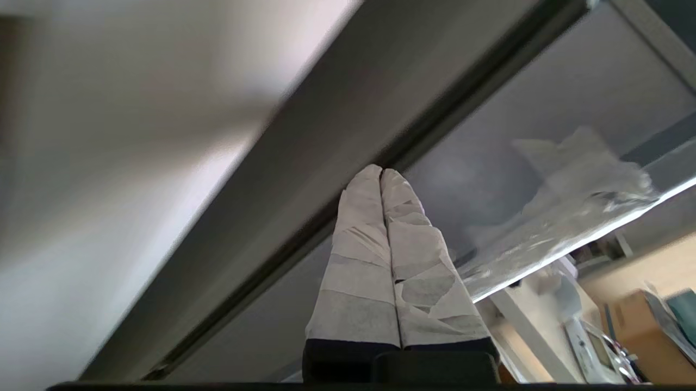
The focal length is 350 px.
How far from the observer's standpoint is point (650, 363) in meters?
0.82

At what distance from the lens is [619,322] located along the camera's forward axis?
90.5 cm

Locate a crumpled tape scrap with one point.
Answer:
(582, 168)
